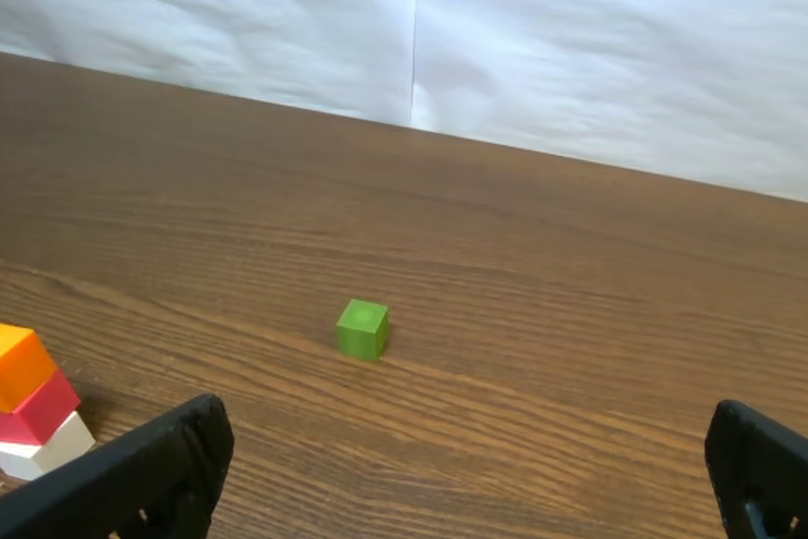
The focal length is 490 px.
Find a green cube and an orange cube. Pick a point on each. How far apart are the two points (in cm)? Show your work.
Green cube: at (364, 322), depth ≈ 32.0 cm
Orange cube: at (24, 367), depth ≈ 21.4 cm
Offset in the image plane ≈ 12.8 cm
Depth offset = 32.0 - 21.4 = 10.6 cm
Total distance = √(offset in the image plane² + depth offset²) = √(12.8² + 10.6²) = 16.6 cm
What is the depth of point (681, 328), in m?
0.385
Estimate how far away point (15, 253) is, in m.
0.376
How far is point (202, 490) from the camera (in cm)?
8.9
